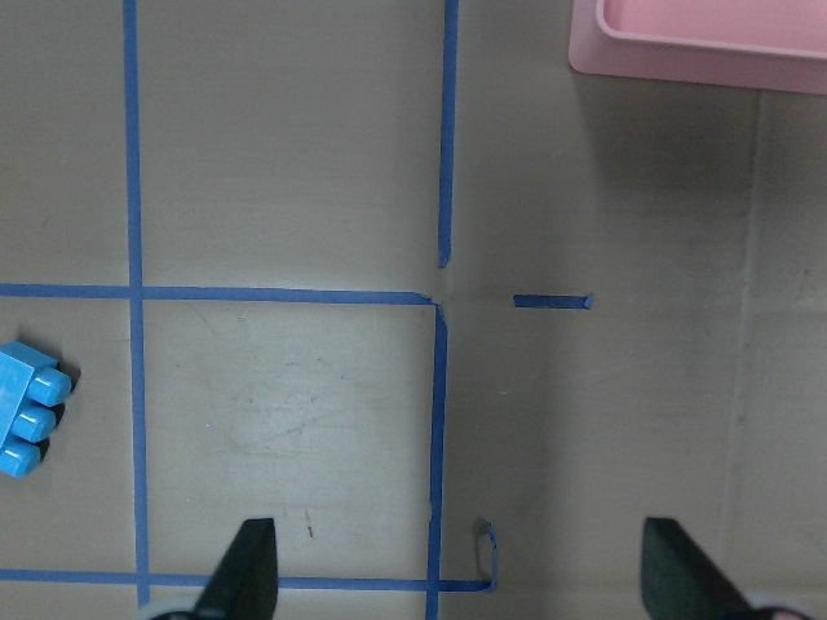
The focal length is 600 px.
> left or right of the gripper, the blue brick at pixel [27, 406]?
left
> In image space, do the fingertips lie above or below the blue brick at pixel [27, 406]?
below
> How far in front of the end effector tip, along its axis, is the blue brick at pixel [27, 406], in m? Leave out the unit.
0.291
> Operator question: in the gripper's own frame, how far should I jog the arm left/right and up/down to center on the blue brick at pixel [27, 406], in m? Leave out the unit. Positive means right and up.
[-0.313, -0.048]
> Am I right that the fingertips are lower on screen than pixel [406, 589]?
no
